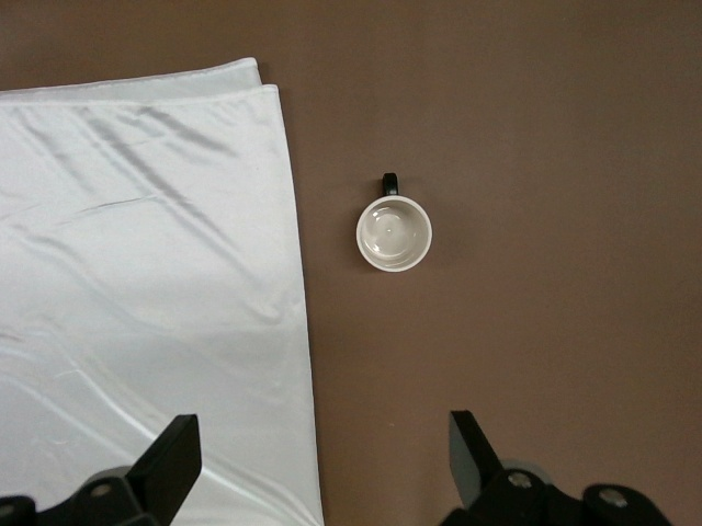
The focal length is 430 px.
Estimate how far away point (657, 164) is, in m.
0.586
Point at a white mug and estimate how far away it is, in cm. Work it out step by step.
Position in the image: (393, 233)
Edge pixels: (360, 252), (418, 205)
Size in pixels = sqrt((418 - 360)^2 + (252 - 205)^2) = 75 px
True size: about 10.0 cm
Distance from the camera = focal length * true size / size in pixels = 430 * 10.0 / 75 = 57.3 cm
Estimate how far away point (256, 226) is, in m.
0.591
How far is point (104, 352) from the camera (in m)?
0.610
